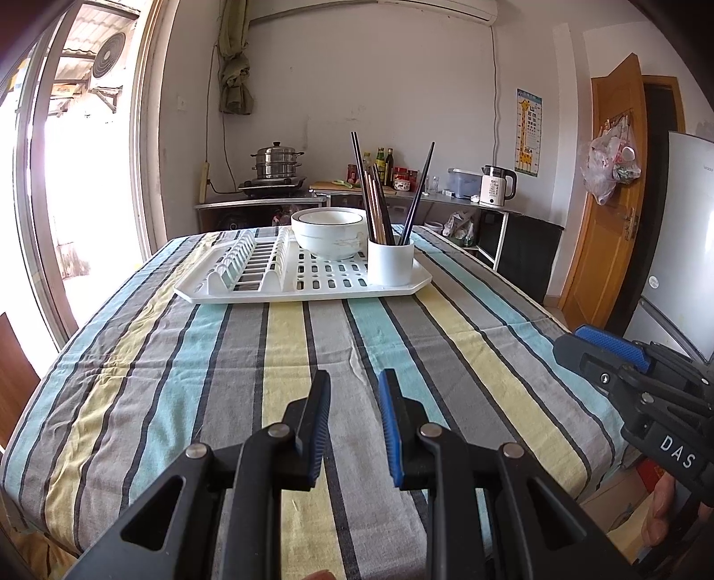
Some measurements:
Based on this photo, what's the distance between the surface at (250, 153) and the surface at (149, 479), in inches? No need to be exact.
74

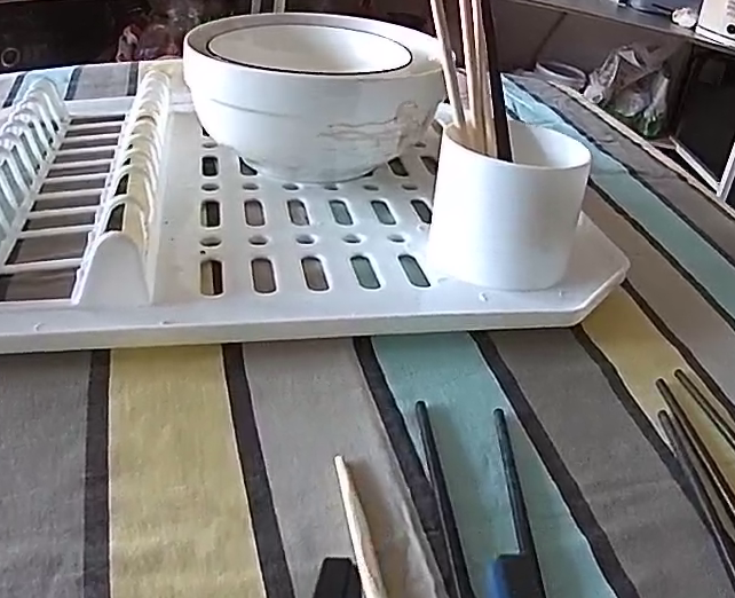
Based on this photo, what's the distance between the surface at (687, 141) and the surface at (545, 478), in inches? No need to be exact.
65

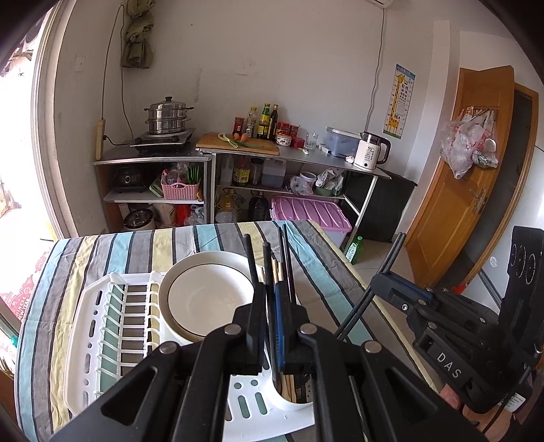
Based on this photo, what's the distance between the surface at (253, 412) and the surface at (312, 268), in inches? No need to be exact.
12

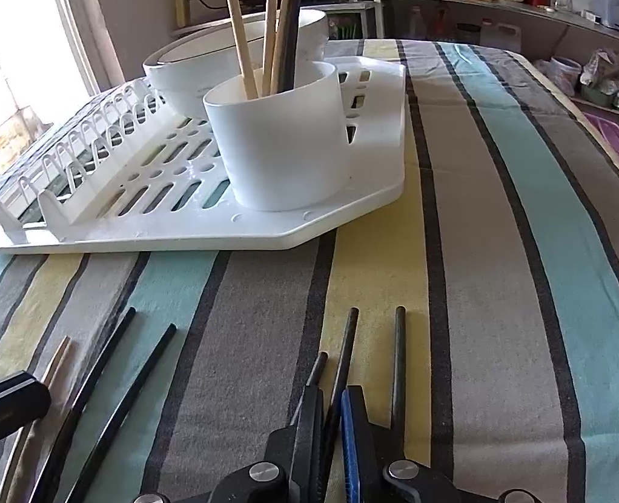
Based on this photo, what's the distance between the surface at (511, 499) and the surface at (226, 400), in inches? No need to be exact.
4

